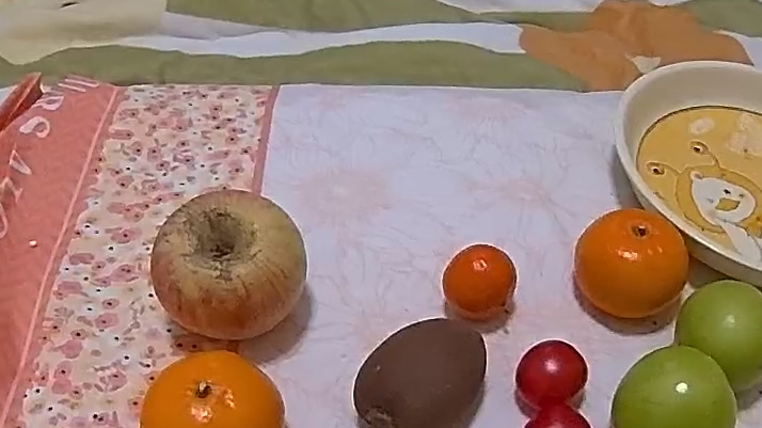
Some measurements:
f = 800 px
The green apple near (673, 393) is where the kiwi has to end up. Which way does it move, left or right?
Answer:
right
Does the kiwi have a width below 3 cm?
Answer:
no
